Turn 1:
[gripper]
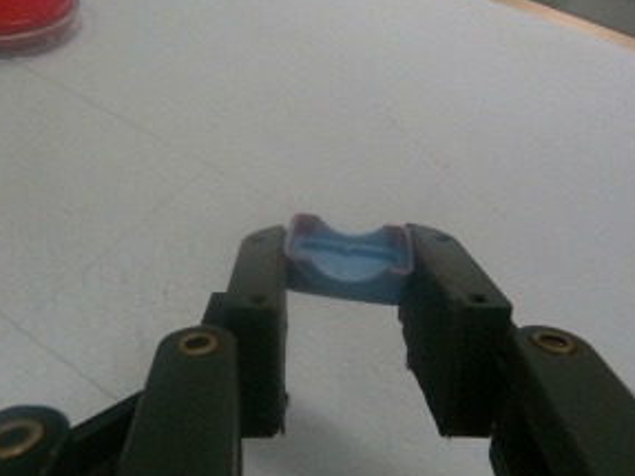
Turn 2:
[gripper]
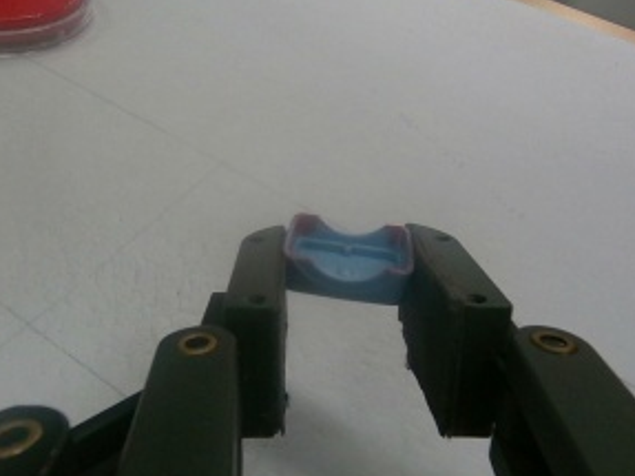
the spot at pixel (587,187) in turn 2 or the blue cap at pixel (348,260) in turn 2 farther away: the spot at pixel (587,187) in turn 2
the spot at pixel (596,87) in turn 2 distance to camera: 0.299 metres
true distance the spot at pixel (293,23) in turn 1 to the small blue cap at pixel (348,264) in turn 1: 0.248 metres
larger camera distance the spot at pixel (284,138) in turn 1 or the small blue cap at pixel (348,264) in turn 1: the spot at pixel (284,138) in turn 1
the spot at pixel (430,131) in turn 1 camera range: 0.240 metres
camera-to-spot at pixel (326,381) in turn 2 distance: 0.140 metres
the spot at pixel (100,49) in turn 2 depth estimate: 0.229 metres
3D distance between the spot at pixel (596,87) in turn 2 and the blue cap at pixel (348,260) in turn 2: 0.289 metres
